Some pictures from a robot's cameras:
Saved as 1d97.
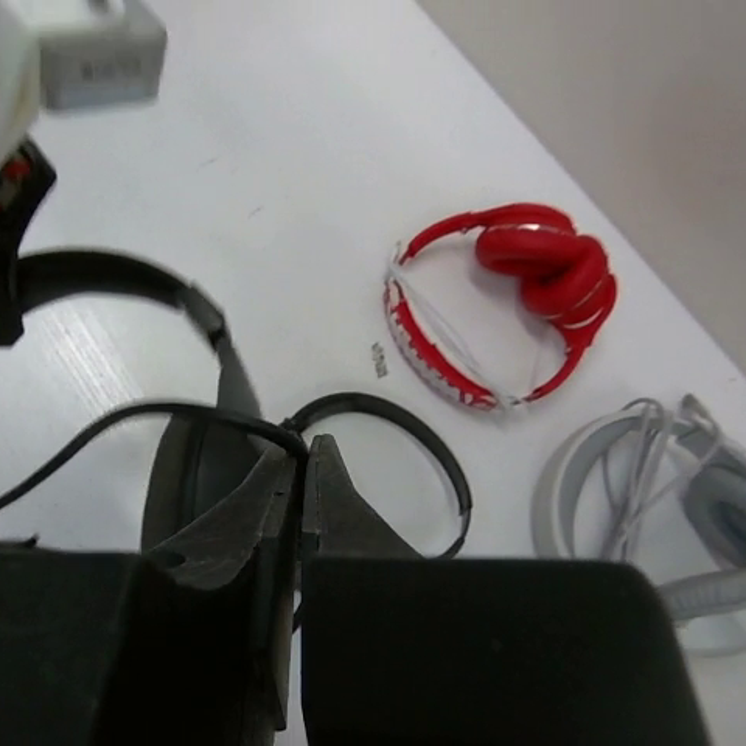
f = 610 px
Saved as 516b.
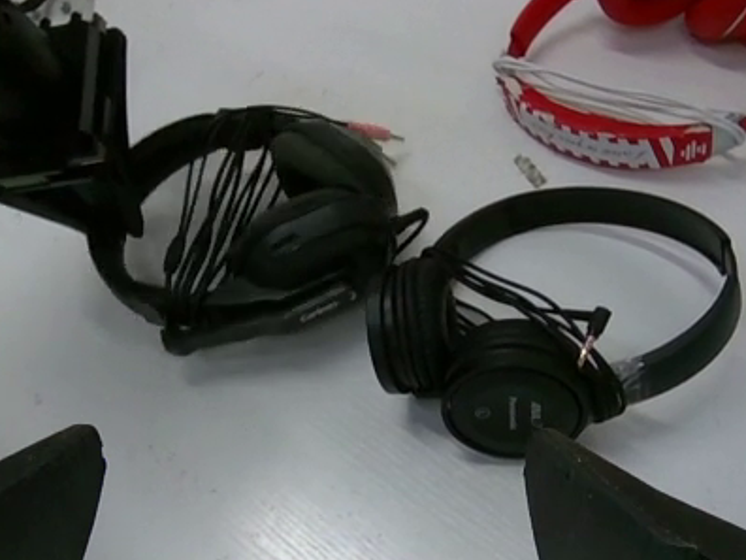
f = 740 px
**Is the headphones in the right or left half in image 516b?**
right

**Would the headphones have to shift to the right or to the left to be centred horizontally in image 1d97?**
left

